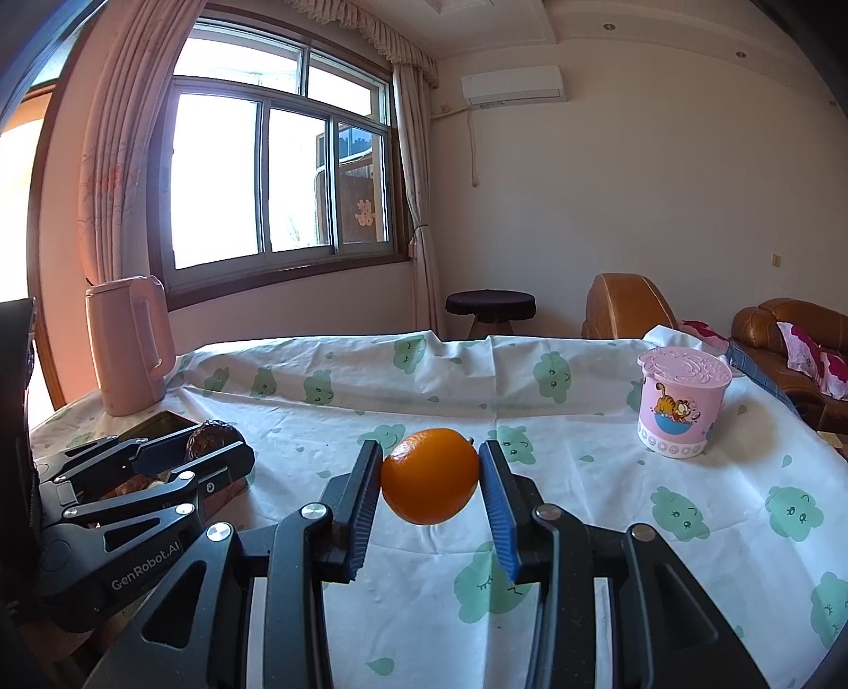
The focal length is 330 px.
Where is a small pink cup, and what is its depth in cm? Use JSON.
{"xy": [684, 386], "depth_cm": 21.3}
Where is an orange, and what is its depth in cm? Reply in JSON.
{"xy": [431, 475], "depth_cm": 10.9}
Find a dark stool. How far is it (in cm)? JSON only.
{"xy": [493, 307], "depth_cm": 195.6}
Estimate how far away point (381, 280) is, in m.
2.114
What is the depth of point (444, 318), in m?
2.506
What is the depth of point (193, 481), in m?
0.105
